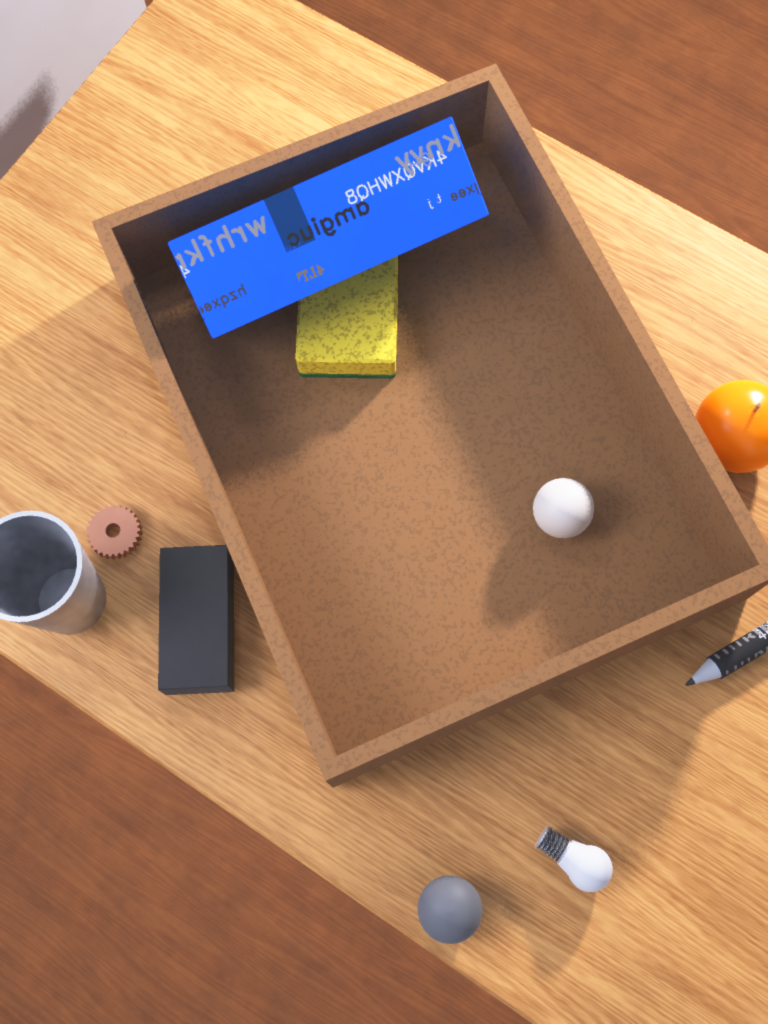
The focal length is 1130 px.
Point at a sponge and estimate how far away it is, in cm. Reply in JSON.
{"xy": [351, 326], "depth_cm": 77.7}
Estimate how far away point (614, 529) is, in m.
0.76
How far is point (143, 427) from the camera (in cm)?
79.3
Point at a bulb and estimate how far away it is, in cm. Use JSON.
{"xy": [577, 860], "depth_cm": 68.2}
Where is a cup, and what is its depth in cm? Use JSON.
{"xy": [47, 575], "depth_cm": 75.4}
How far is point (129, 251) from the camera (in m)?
0.79
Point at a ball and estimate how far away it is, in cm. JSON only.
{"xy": [563, 508], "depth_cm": 72.7}
